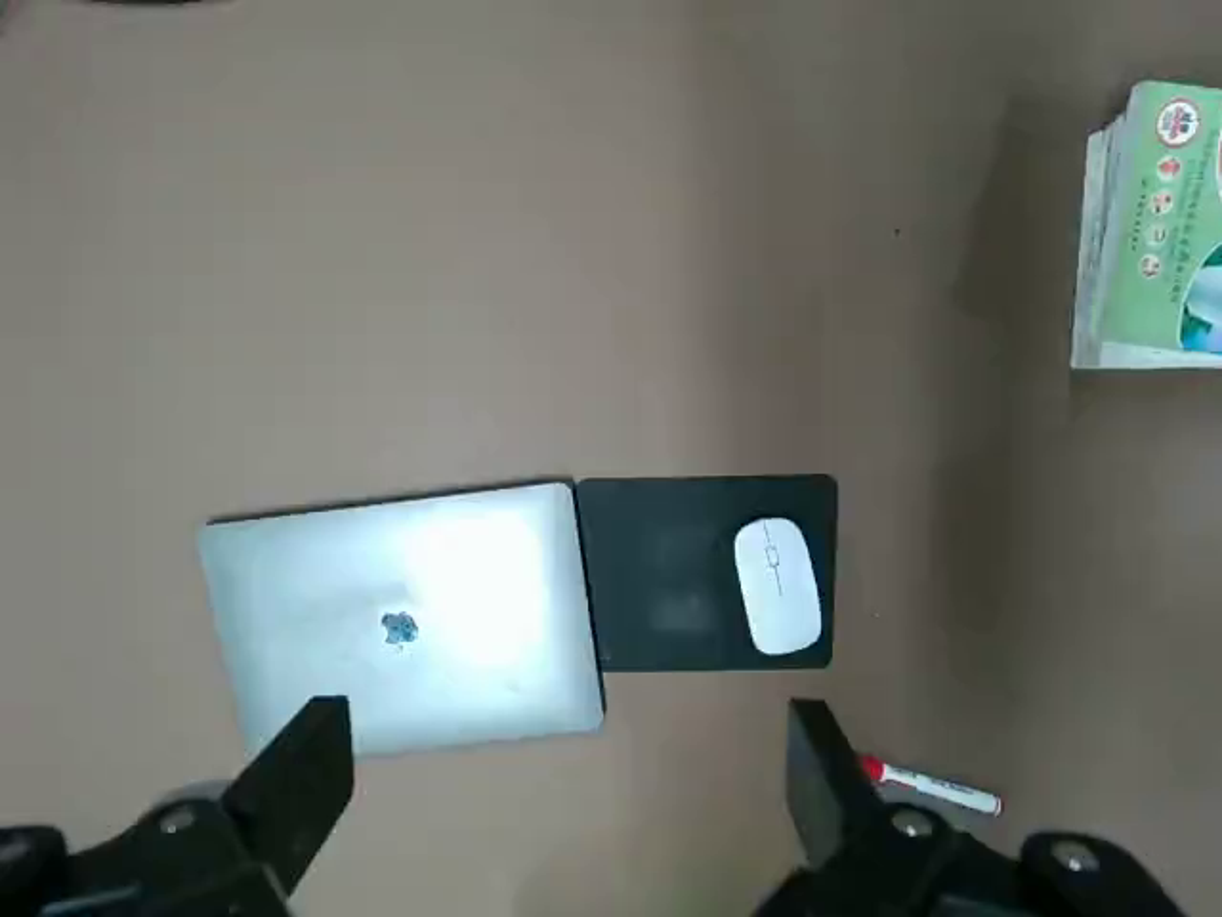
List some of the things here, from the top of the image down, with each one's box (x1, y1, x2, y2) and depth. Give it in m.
- green tissue pack: [1071, 82, 1222, 369]; 0.517 m
- black mouse pad: [577, 476, 836, 672]; 0.599 m
- silver laptop: [199, 483, 603, 753]; 0.600 m
- white computer mouse: [735, 518, 821, 655]; 0.577 m
- white marker pen: [859, 755, 1004, 818]; 0.627 m

